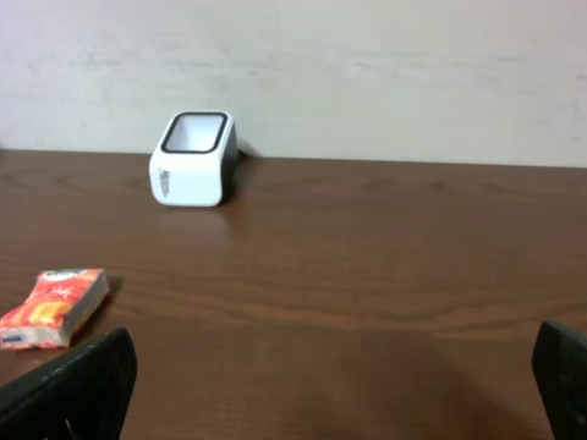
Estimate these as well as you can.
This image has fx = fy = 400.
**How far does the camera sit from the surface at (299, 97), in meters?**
approximately 0.563 meters

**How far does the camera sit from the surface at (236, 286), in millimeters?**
approximately 370 millimeters

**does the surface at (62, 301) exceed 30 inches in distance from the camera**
no

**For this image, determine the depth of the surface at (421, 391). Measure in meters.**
approximately 0.264 meters

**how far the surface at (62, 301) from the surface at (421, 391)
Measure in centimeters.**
approximately 27.4 centimeters

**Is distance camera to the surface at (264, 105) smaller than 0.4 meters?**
no

